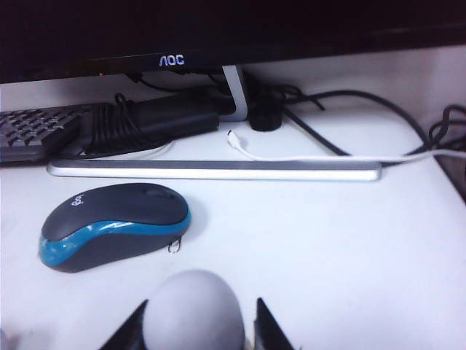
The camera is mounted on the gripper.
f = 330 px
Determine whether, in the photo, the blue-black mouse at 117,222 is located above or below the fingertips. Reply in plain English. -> The blue-black mouse at 117,222 appears above the fingertips in the photo.
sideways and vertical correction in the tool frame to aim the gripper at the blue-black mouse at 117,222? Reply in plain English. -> Move 66 mm to the left and 49 mm down.
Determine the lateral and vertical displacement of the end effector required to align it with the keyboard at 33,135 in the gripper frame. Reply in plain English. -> To line the gripper up with the keyboard at 33,135 in its own frame, it should move 214 mm to the left and 69 mm down.
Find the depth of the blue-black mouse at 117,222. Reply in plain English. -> Roughly 202 mm.
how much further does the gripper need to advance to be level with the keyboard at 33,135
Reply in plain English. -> Estimated 257 mm.
